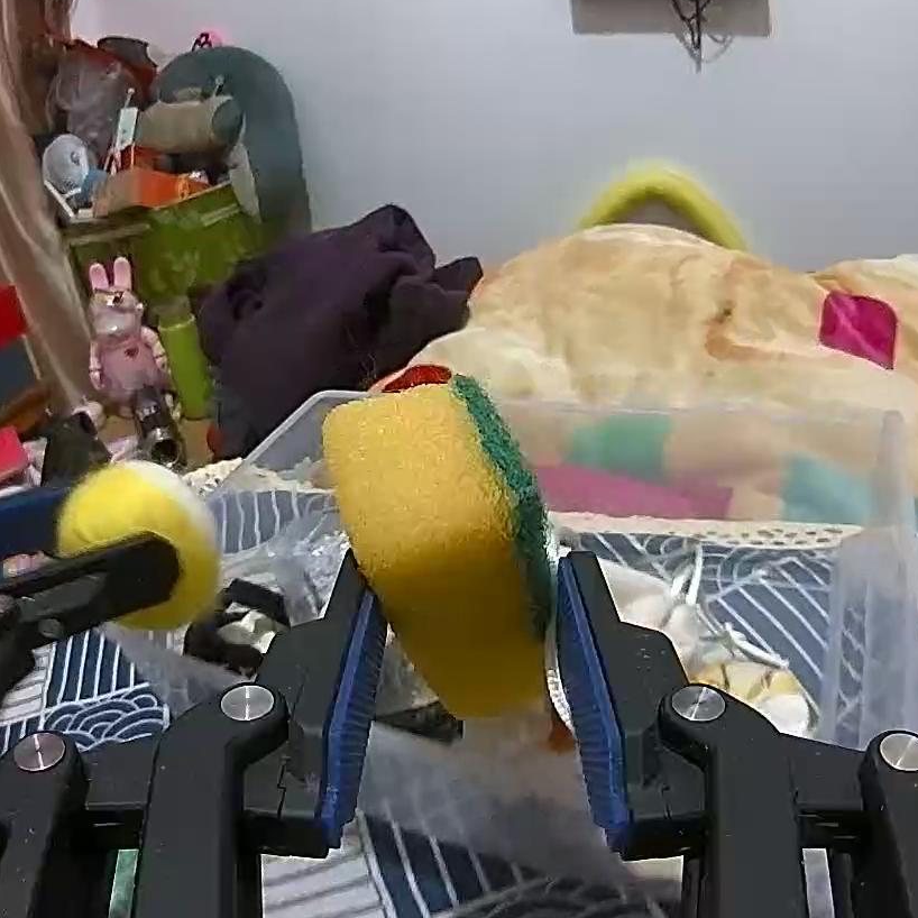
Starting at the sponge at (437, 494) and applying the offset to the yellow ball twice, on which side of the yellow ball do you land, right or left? left
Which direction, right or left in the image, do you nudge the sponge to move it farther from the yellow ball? right
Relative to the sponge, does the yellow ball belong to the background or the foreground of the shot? the background
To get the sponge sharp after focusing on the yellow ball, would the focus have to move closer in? yes
